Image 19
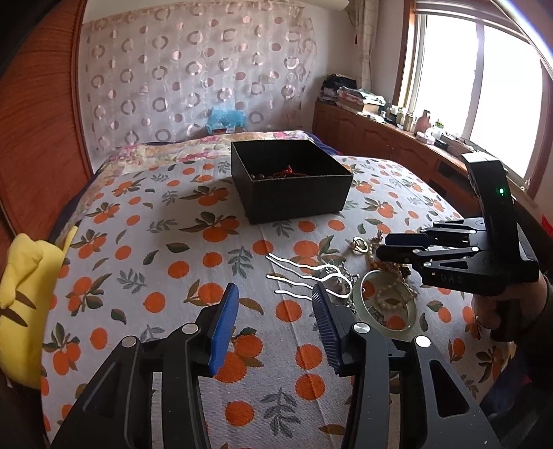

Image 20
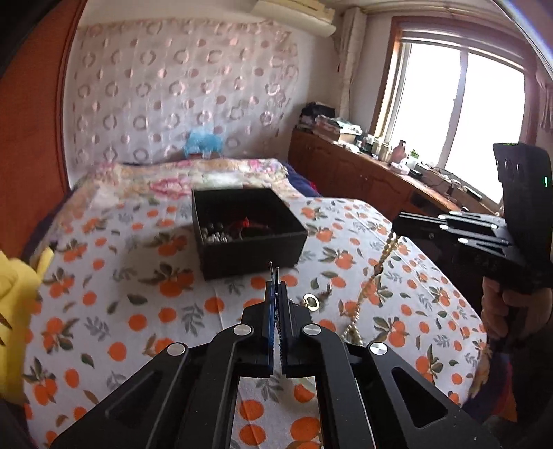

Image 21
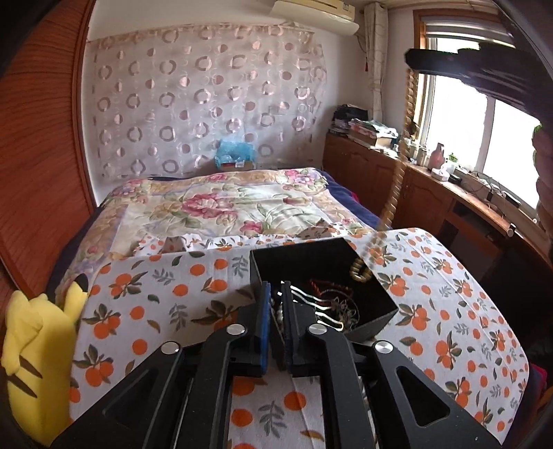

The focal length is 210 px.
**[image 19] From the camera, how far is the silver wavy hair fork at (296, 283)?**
7.4 in.

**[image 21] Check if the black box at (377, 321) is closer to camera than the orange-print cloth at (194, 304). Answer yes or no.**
Yes.

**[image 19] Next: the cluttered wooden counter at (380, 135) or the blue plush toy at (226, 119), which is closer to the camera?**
The cluttered wooden counter.

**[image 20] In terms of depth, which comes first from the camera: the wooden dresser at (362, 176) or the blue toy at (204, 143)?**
The wooden dresser.

